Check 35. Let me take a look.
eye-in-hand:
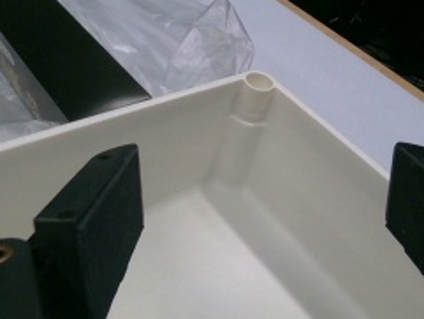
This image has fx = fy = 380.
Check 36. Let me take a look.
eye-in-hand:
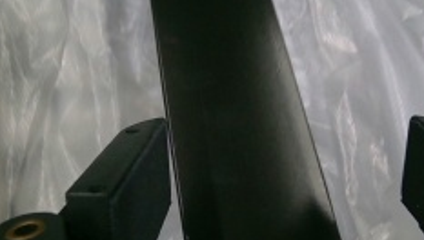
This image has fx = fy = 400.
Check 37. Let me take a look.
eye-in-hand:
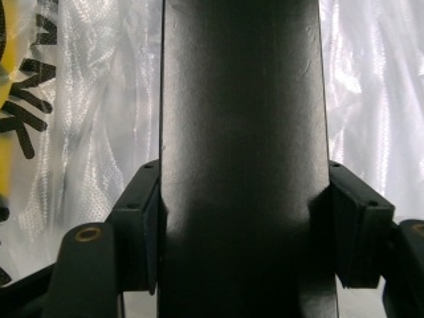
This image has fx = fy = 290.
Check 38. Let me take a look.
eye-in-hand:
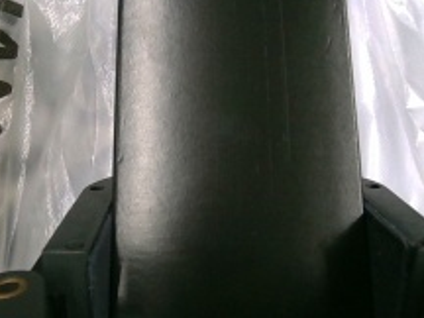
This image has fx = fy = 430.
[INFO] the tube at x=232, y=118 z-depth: 8.6cm
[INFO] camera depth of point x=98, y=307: 7.2cm
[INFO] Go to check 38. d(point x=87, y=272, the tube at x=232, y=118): 4.0cm
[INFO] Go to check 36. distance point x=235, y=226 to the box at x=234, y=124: 3.4cm
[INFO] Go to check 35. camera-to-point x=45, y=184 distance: 17.3cm
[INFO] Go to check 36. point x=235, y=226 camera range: 12.3cm
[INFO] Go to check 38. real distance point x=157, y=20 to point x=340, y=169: 4.8cm
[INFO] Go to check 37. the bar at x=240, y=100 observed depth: 8.5cm
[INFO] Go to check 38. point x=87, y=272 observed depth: 6.7cm
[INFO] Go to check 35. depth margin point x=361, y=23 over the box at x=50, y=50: 171.8cm
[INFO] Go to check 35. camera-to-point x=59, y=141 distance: 16.3cm
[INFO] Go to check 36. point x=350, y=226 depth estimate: 17.5cm
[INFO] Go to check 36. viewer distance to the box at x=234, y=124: 13.6cm
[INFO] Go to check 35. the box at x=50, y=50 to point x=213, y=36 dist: 10.3cm
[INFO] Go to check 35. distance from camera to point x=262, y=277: 22.2cm
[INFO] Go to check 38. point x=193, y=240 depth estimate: 8.1cm
